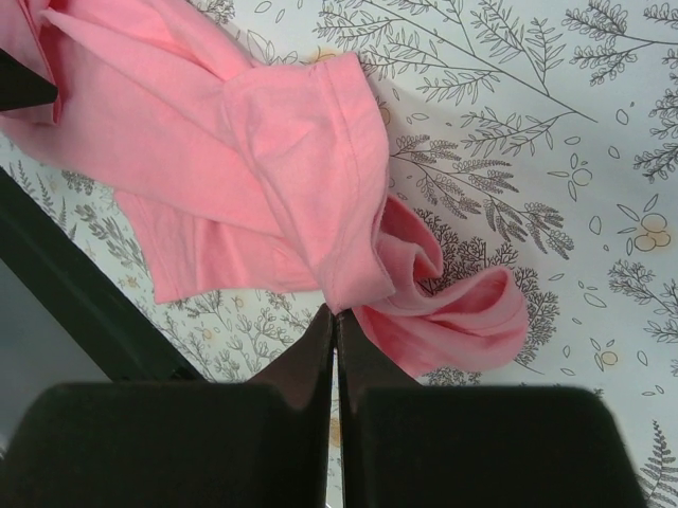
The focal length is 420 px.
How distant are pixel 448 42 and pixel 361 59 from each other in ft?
0.157

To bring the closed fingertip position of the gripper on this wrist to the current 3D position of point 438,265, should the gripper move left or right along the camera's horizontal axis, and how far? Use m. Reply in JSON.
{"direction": "right", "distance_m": 0.057}

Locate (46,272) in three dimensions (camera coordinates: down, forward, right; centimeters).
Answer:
(1.5, 45.9, -32.7)

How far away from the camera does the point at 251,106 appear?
0.766ft

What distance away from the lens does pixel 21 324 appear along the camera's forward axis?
0.527 metres

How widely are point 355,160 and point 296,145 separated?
0.114 ft

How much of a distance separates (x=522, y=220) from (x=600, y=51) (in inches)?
3.18

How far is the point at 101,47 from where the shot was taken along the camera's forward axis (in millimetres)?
281

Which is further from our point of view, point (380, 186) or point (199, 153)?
point (199, 153)

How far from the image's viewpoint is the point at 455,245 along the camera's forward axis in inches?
9.20

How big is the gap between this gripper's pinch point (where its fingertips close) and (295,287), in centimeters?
14.3

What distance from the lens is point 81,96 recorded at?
326mm

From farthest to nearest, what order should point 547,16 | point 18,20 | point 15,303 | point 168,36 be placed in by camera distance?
1. point 15,303
2. point 18,20
3. point 168,36
4. point 547,16

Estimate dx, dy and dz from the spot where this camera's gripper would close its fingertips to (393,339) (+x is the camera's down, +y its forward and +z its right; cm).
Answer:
(2.4, 7.2, 3.0)

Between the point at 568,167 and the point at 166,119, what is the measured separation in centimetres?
25.7

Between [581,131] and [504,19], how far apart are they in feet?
0.207

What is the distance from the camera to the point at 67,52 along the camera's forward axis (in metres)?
0.318

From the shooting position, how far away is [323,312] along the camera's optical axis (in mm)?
132

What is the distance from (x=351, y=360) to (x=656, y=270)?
177 mm

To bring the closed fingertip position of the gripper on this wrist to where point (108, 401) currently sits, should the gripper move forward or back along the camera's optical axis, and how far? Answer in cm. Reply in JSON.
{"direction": "back", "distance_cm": 11.6}

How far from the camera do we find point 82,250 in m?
0.412

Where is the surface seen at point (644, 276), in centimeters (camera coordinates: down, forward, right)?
(0.9, 19.5, 14.4)

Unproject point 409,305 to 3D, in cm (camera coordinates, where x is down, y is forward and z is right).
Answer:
(2.2, 19.7, 3.3)

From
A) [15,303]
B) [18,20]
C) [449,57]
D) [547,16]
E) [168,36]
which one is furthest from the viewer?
[15,303]

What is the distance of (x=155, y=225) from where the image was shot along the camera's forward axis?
0.345m

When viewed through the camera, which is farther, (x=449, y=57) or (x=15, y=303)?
(x=15, y=303)

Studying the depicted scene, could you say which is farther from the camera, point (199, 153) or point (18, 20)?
point (18, 20)
